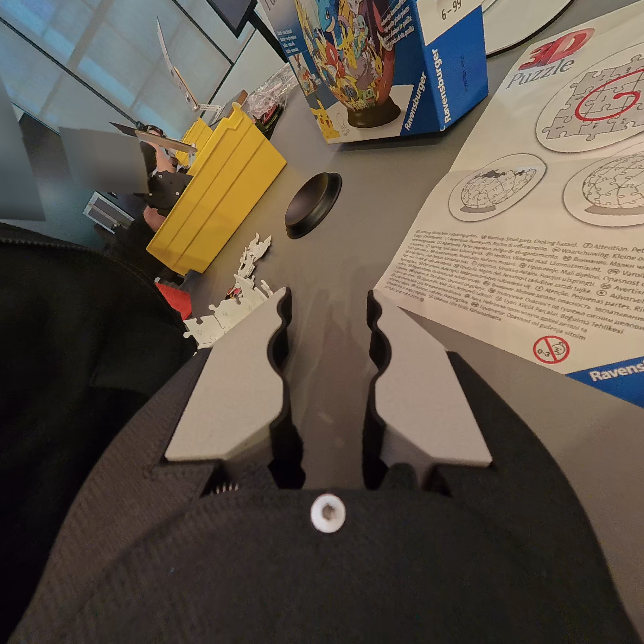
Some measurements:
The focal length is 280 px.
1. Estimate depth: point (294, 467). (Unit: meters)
Point (294, 467) sits about 0.183 meters away.
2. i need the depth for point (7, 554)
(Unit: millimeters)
Close to 186 millimeters.
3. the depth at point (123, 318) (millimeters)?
I'd say 287 millimeters.
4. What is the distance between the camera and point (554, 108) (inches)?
Approximately 6.3 inches.
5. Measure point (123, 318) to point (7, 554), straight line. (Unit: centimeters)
Approximately 18.1 centimeters.
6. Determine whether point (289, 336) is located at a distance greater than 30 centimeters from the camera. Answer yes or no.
no
